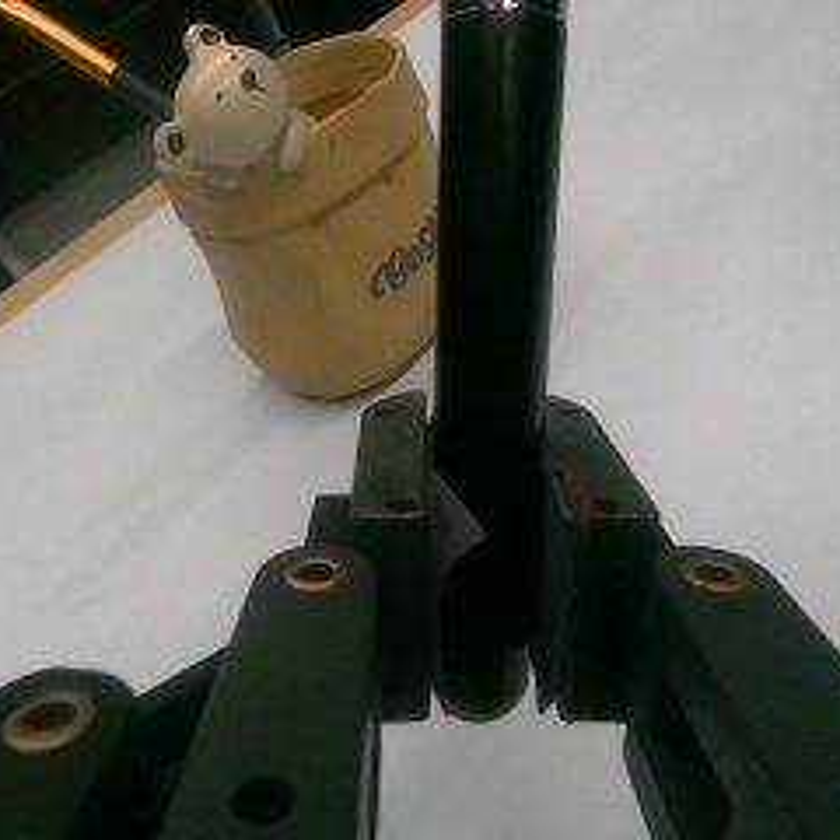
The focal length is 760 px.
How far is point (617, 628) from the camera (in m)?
0.076
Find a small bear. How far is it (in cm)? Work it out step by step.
Location: (239, 117)
Edge pixels: (181, 88), (301, 152)
Apparent span = sqrt((301 - 181)^2 + (152 - 88)^2) = 136 px
Actual span ≈ 3.0 cm
Distance = focal length * actual span / apparent span = 760 * 3.0 / 136 = 16.8 cm
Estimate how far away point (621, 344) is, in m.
0.210
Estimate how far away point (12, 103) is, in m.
1.474
